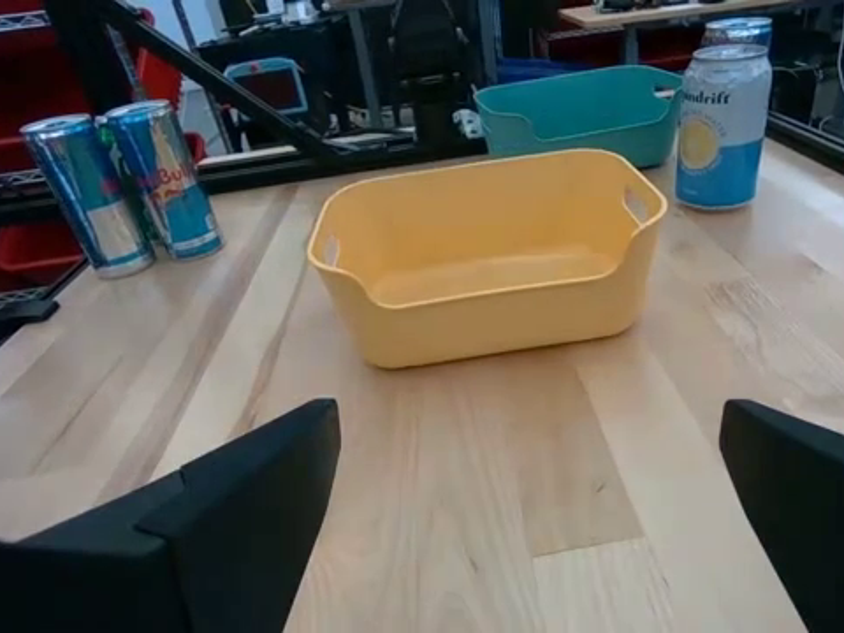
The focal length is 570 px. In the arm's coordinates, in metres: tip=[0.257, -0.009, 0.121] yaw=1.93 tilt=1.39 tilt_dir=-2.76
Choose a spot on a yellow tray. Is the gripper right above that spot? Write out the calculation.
Yellow tray: at (486, 255)
Spot straight below the gripper: below the image
Error right in the image ≈ -0.020 m
Error up in the image ≈ 0.315 m
Image right, in the arm's axes = (cos(yaw), sin(yaw)) = (cos(1.93), sin(1.93)) = (-0.352, 0.936)
Image up, in the arm's axes = (-sin(yaw), cos(yaw)) = (-0.936, -0.352)
Move = error right · image right + error up · image up = -0.020 · (-0.352, 0.936) + 0.315 · (-0.936, -0.352) = (-0.288, -0.130) m
Target = tip + move = (0.257, -0.009) + (-0.288, -0.130) = (-0.031, -0.139) m
Length of the move = √((-0.288)² + (-0.130)²) = 0.316 m
Lined up (within 0.02 m)? 0.316 ≥ 0.02, so no
